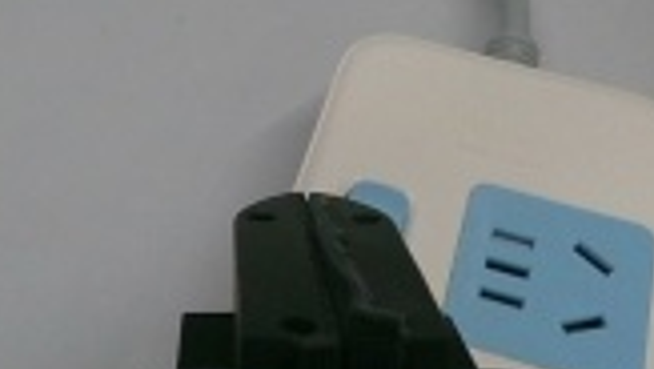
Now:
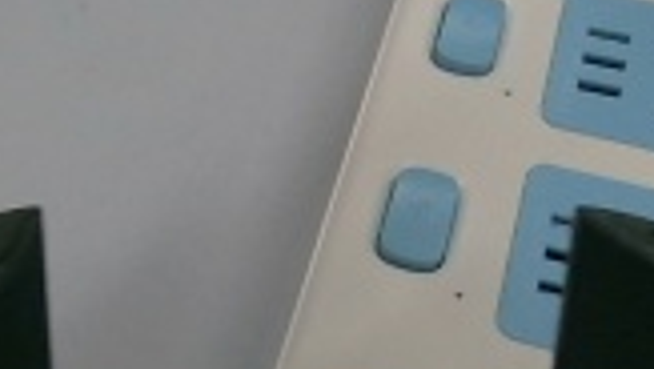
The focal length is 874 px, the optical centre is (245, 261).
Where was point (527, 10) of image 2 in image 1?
[431, 205]
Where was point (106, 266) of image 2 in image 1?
out of view
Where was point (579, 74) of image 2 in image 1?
[482, 280]
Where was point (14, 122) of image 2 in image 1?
out of view
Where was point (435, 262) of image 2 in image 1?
out of view
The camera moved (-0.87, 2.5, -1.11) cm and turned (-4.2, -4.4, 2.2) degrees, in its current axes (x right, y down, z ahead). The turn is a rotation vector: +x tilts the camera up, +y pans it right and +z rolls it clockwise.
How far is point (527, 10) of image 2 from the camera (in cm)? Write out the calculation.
Match in image 1: (431, 205)
Lens distortion: small
Corrected for the turn = (431, 205) rotated by (4.2, 4.4, -2.2) degrees = (501, 130)
Parallax in y = 130 − 10 = 120 px
Pixels from centre = 130 − 261 = -131 px
Depth = (focal length × move down − pixels from centre × move ahead) / parallax = (874 × 2.5 − (-131) × (-1.11)) / 120 = (2185 − 145.41) / 120 = 2039.59 / 120 = 17.0 cm
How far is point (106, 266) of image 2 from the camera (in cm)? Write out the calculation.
Match in image 1: out of view, so can't triangulate
Depth by eye ≈ 18.1 cm
